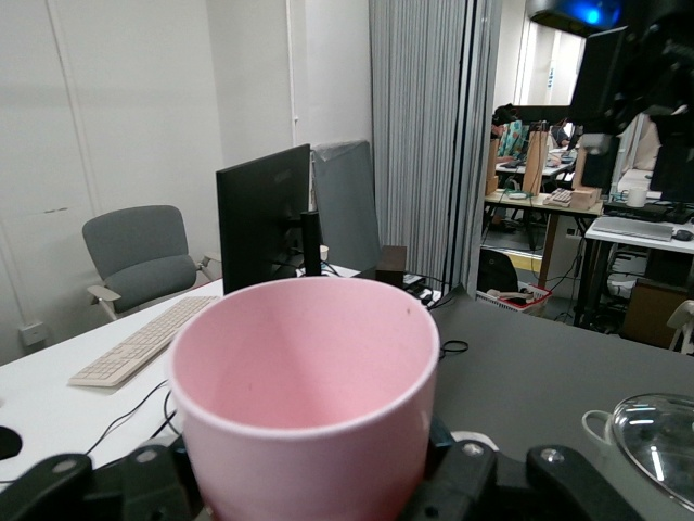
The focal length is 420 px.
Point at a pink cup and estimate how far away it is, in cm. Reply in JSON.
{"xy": [301, 377], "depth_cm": 14.8}
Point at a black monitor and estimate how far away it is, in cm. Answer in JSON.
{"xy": [268, 228], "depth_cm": 90.3}
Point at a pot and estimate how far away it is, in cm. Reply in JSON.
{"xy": [644, 442], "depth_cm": 55.0}
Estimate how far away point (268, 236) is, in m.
0.907
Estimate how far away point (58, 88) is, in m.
1.850
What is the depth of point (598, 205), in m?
2.332
